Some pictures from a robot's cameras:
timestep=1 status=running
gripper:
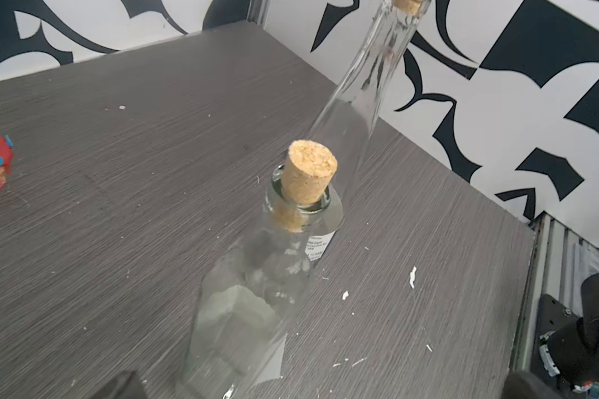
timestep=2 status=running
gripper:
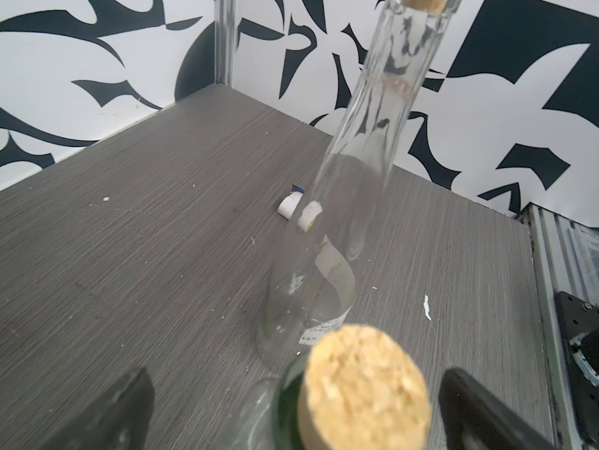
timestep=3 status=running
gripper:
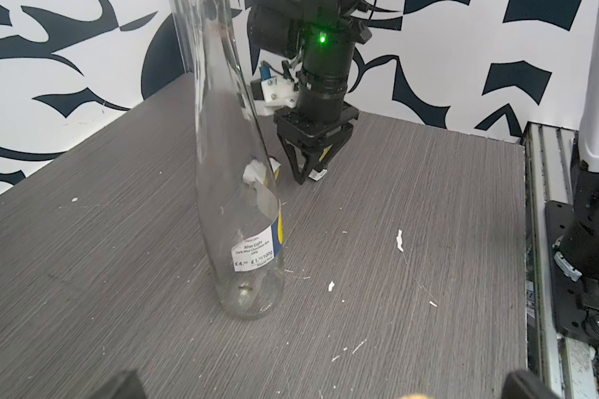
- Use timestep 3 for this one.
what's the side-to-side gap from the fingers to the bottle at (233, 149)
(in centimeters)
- About 6.4 cm left.
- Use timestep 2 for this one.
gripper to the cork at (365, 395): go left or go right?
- I'd say right.
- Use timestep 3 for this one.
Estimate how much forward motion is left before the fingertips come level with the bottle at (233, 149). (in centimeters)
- 21.0 cm from the fingertips.
